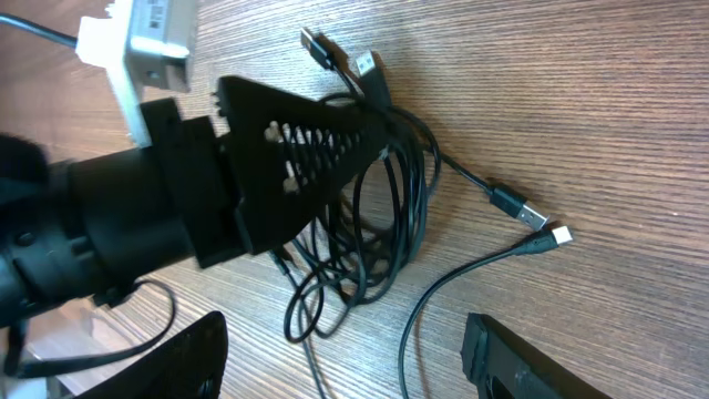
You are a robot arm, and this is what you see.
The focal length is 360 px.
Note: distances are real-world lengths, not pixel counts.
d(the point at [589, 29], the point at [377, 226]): 0.152 metres
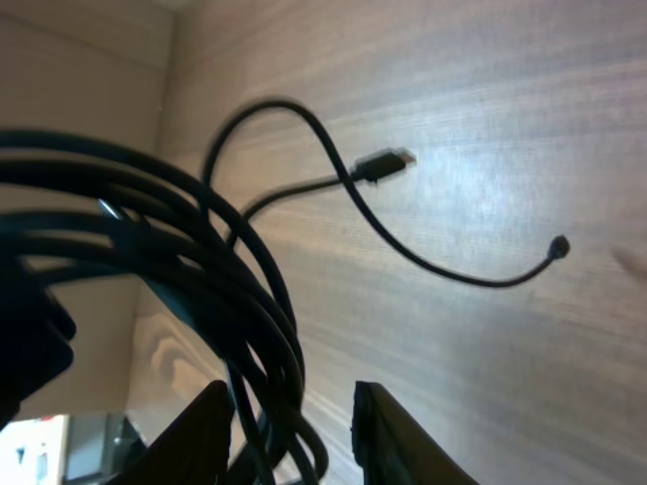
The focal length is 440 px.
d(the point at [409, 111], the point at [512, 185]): 0.115 metres
